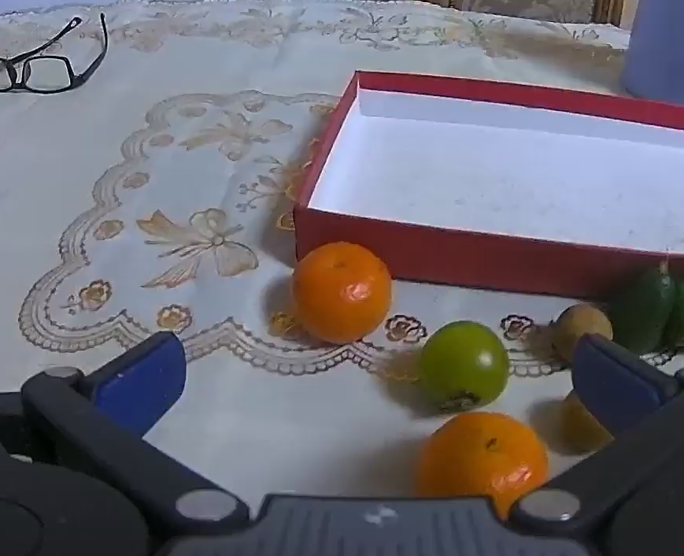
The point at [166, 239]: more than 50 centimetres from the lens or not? no
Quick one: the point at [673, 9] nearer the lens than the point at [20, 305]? no
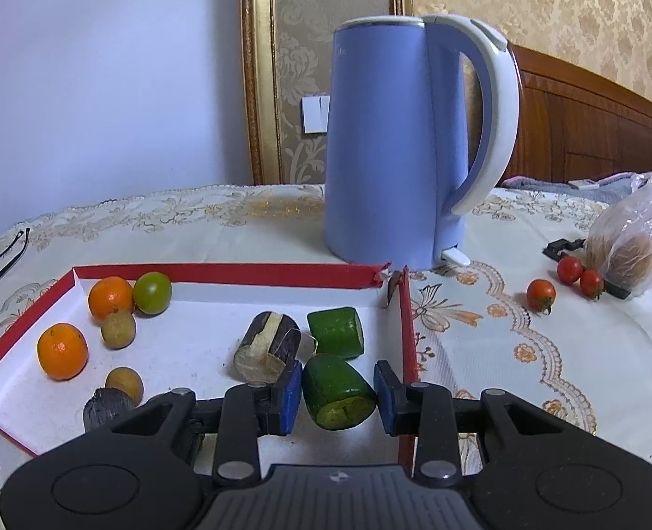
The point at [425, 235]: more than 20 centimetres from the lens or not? yes
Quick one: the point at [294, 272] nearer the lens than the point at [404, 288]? no
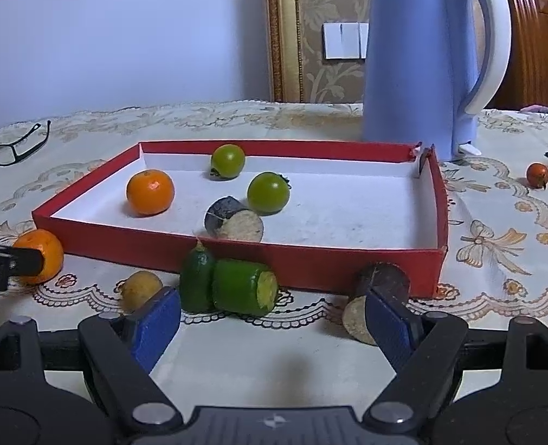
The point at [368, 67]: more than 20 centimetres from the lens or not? yes
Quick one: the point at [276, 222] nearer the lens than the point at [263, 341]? no
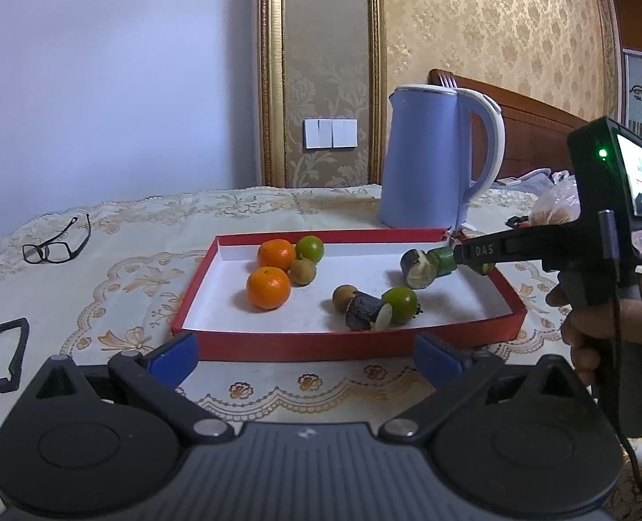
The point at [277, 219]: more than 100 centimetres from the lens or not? no
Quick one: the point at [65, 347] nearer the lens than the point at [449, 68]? yes
